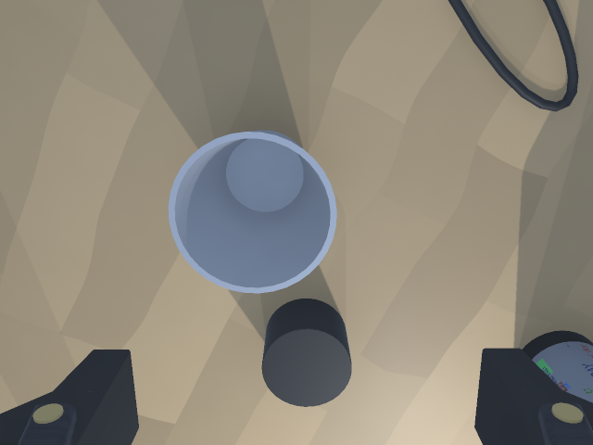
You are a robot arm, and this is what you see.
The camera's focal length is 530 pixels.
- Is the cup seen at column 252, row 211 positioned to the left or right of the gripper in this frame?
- I'm going with left.
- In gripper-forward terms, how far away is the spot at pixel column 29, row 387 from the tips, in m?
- 0.233 m.
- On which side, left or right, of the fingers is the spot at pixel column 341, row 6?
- That's right.
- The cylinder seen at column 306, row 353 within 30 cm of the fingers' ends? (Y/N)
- Y.
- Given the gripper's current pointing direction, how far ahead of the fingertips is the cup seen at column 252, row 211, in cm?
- 22.5 cm ahead.
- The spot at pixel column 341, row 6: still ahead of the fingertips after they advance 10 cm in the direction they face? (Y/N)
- Y.
